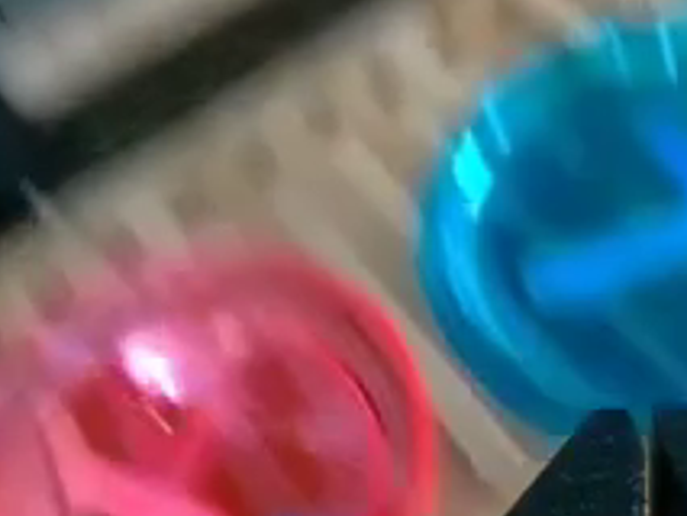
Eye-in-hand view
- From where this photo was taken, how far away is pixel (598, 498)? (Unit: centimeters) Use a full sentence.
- In camera coordinates, pixel (598, 498) has a depth of 7.8 centimeters.
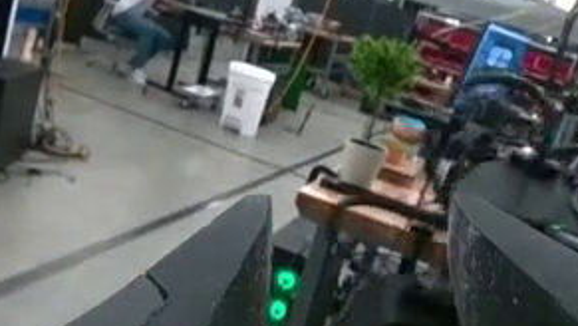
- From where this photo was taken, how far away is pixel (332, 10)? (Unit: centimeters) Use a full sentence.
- In camera coordinates, pixel (332, 10) has a depth of 562.0 centimeters.
